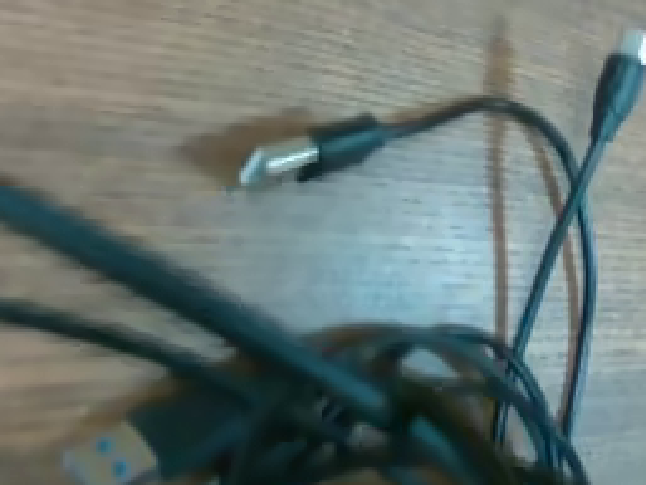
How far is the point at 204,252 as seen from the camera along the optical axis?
6.52 inches

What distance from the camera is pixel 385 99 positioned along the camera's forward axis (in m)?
0.190

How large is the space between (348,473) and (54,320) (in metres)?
0.073

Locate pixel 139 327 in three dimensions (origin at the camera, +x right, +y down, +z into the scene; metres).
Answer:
(-0.034, 0.017, 0.158)

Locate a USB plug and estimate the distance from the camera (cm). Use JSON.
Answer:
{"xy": [111, 463], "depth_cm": 15.5}

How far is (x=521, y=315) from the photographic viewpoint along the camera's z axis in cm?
21.7

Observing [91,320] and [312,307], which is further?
[312,307]

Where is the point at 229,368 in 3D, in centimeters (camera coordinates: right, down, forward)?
(-1.9, 2.6, 16.8)

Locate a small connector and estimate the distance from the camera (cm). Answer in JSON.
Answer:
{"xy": [629, 51], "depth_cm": 24.0}

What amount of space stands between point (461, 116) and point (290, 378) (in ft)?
0.259

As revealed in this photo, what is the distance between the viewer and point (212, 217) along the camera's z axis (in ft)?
0.547

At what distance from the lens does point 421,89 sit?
19.6cm

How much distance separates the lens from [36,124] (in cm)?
14.8

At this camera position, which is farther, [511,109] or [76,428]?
[511,109]

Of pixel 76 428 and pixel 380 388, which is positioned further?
pixel 380 388

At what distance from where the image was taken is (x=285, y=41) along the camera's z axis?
0.577 feet

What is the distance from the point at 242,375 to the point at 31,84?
0.220 ft

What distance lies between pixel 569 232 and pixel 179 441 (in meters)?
0.126

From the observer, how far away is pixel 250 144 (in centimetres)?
17.1
